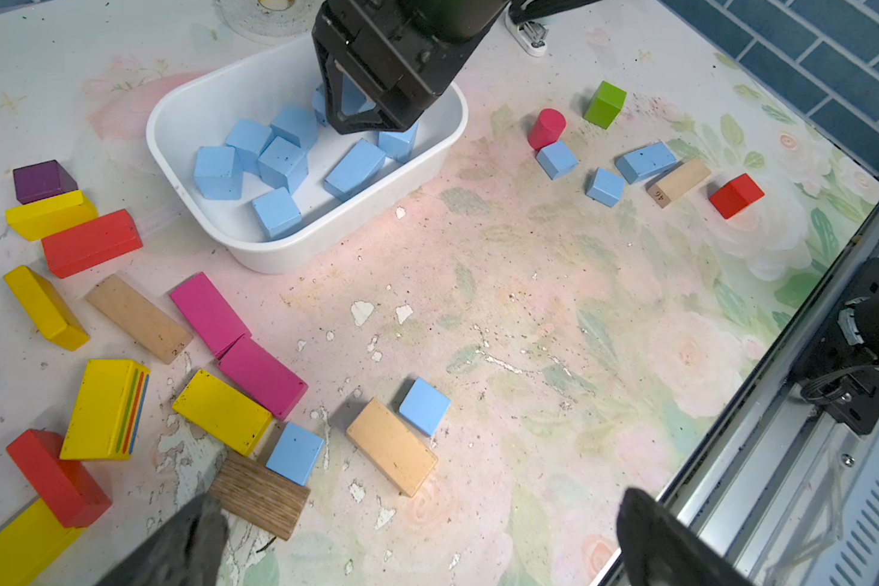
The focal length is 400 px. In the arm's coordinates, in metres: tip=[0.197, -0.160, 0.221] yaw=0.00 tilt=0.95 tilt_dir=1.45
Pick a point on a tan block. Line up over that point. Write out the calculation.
Tan block: pixel (390, 446)
Going straight down, the gripper lands at: (369, 489)
Error right in the image ≈ 0.011 m
Error up in the image ≈ 0.024 m
Image right, in the arm's axes = (cos(yaw), sin(yaw)) = (cos(0.00), sin(0.00)) = (1.000, 0.000)
Image up, in the arm's axes = (-sin(yaw), cos(yaw)) = (0.000, 1.000)
Move = error right × image right + error up × image up = 0.011 × (1.000, 0.000) + 0.024 × (0.000, 1.000) = (0.011, 0.024) m
Target = tip + move = (0.197, -0.160) + (0.011, 0.024) = (0.208, -0.136) m
Length of the move = √(0.011² + 0.024²) = 0.026 m
Lined up before the move (within 0.02 m)? 0.026 ≥ 0.02, so no
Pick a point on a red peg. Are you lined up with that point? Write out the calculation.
Red peg: pixel (547, 128)
Going straight down, the gripper lands at: (369, 489)
Error right in the image ≈ 0.163 m
Error up in the image ≈ 0.305 m
Image right, in the arm's axes = (cos(yaw), sin(yaw)) = (cos(0.00), sin(0.00)) = (1.000, 0.000)
Image up, in the arm's axes = (-sin(yaw), cos(yaw)) = (0.000, 1.000)
Move = error right × image right + error up × image up = 0.163 × (1.000, 0.000) + 0.305 × (0.000, 1.000) = (0.163, 0.305) m
Target = tip + move = (0.197, -0.160) + (0.163, 0.305) = (0.360, 0.145) m
Length of the move = √(0.163² + 0.305²) = 0.346 m
Lined up (within 0.02 m)? 0.346 ≥ 0.02, so no
